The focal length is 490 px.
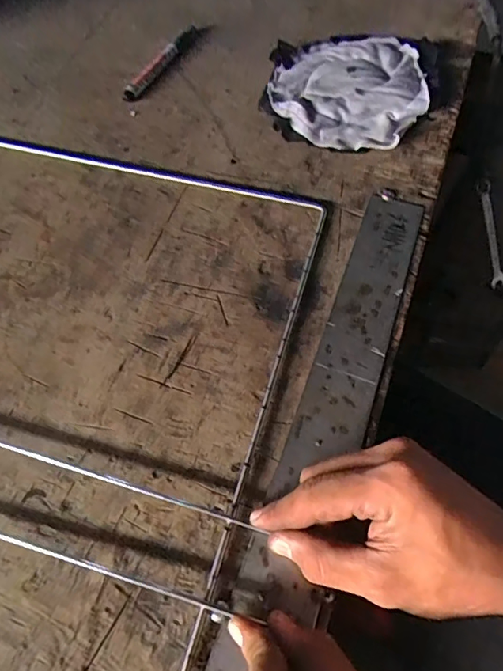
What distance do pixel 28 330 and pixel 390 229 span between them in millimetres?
287

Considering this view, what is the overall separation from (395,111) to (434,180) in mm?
83

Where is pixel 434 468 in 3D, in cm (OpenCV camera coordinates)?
(9.4, 6.8, 25.4)

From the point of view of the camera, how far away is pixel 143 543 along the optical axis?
0.281 metres

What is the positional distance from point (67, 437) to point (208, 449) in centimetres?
9.0

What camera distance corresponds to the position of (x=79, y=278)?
376mm

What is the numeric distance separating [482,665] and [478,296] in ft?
1.620

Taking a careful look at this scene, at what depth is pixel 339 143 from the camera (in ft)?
1.474

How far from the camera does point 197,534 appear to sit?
0.929 ft

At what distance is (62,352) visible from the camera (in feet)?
1.129

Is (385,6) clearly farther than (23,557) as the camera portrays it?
Yes

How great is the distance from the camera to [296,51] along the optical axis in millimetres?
501

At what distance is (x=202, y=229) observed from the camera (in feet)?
1.317

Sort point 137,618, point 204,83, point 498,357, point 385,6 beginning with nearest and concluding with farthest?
1. point 137,618
2. point 204,83
3. point 385,6
4. point 498,357

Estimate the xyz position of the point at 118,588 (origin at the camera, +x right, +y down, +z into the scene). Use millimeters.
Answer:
(-73, 138, 269)

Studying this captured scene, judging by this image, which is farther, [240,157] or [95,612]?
[240,157]

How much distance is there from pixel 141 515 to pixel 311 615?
0.109 m

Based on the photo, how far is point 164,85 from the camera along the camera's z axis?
0.496 m

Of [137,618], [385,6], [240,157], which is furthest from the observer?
[385,6]

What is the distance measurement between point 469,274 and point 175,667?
1.927ft

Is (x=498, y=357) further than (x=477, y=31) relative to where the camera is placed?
Yes

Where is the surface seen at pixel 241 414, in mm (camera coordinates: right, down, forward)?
(-6, 51, 320)

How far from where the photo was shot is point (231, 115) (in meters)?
0.472
